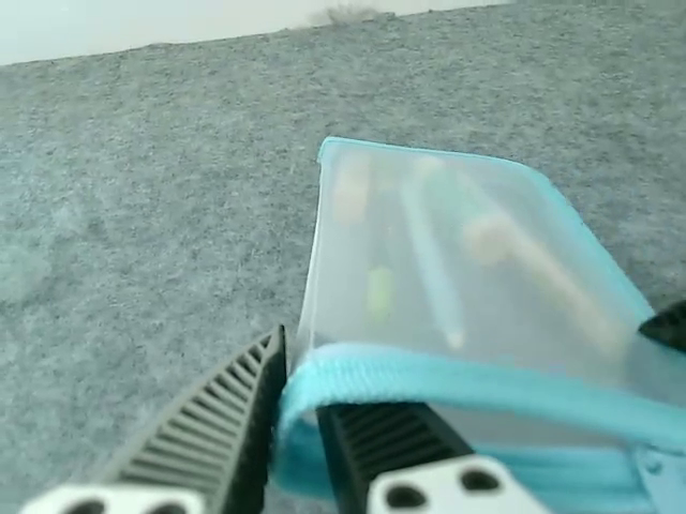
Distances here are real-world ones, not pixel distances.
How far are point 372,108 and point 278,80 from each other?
80 millimetres

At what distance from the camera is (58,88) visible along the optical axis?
37.4 cm

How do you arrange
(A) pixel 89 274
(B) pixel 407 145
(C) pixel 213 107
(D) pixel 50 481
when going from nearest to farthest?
(D) pixel 50 481 < (A) pixel 89 274 < (B) pixel 407 145 < (C) pixel 213 107

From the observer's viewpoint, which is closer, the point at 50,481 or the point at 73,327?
the point at 50,481

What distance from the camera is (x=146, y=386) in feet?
0.697

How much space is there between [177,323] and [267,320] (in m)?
0.043

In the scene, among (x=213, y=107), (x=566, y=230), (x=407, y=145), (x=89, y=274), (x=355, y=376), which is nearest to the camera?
(x=355, y=376)

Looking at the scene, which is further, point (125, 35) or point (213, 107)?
point (125, 35)

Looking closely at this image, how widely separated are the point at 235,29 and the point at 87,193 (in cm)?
19.7

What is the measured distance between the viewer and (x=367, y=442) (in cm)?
8.7

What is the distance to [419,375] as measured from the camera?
0.325 feet

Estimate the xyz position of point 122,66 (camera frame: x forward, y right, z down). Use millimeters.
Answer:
(387, -175, -153)

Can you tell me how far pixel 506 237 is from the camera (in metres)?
0.215

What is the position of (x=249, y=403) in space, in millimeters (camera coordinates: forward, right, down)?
(96, -18, 29)

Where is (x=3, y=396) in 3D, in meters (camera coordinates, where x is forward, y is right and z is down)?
(0.213, -0.149, 0.061)

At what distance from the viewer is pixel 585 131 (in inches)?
11.90

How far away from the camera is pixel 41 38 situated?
1.282 feet

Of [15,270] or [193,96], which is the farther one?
[193,96]

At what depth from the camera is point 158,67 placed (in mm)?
383

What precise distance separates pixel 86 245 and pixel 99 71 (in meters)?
0.192

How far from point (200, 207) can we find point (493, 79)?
222 millimetres

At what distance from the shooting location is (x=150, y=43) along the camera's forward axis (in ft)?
1.331

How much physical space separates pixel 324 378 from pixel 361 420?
0.038 ft
